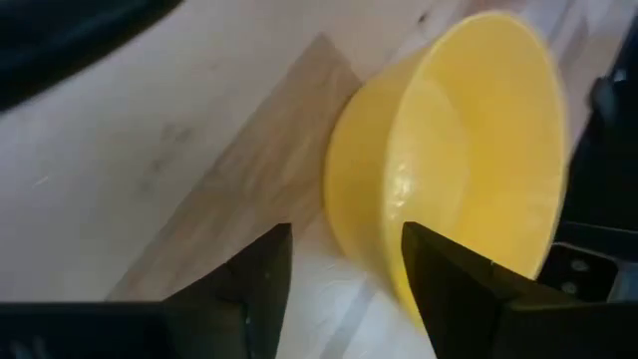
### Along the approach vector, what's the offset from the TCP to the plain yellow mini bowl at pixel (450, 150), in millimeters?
72 millimeters.

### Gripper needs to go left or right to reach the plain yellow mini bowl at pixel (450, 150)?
Right.

